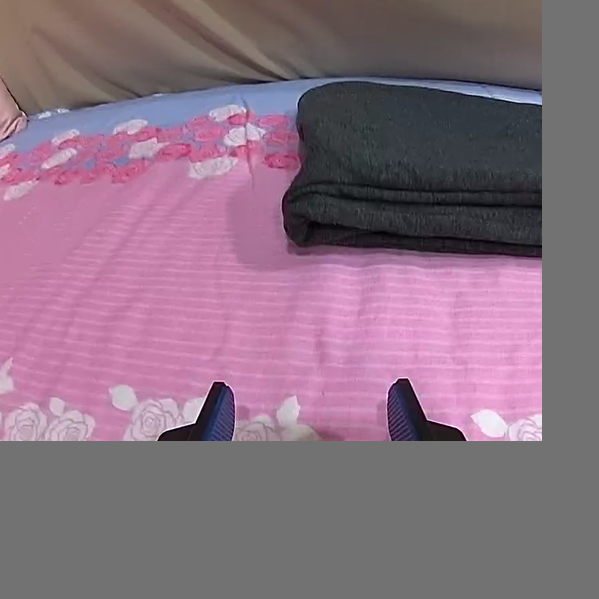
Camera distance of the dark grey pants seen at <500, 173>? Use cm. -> 17.4
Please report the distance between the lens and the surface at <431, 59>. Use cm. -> 38.4
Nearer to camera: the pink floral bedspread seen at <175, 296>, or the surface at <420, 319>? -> surface at <420, 319>
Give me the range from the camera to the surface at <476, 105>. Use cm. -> 28.5
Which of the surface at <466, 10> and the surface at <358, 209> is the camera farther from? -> surface at <466, 10>
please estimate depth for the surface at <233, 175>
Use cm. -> 28.9
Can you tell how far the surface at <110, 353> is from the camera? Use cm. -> 17.1
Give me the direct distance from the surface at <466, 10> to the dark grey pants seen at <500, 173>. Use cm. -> 23.7
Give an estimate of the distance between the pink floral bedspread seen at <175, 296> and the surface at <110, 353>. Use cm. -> 4.3
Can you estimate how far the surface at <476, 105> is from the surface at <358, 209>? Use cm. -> 17.8
